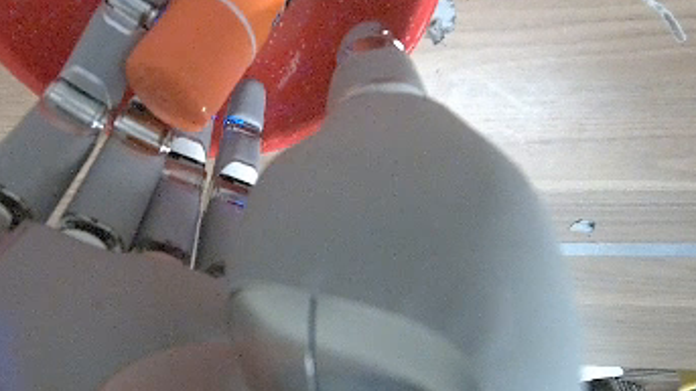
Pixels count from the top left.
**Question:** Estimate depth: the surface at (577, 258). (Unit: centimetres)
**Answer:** 41.5

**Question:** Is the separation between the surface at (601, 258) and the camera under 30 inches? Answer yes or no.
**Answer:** yes

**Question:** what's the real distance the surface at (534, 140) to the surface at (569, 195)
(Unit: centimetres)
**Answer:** 6.6

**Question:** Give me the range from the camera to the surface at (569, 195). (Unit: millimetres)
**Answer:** 342

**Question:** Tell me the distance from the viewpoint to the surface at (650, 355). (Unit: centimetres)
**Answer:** 60.6

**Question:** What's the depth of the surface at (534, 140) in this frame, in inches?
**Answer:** 11.6

